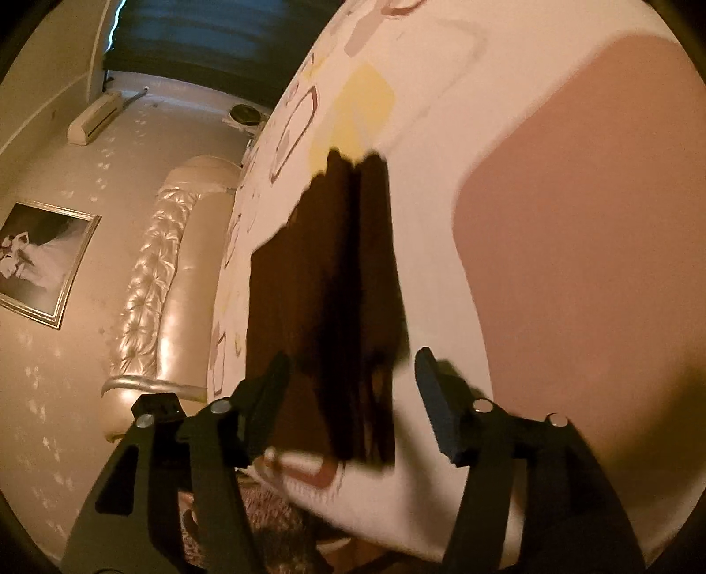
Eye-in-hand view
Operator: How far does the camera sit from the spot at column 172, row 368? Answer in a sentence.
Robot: It's about 96.2 centimetres away.
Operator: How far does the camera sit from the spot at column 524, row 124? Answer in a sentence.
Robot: That's 9.6 centimetres.
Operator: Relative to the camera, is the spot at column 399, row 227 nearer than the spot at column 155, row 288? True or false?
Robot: true
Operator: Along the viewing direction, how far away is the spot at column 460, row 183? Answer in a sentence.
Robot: I'd estimate 13.2 centimetres.
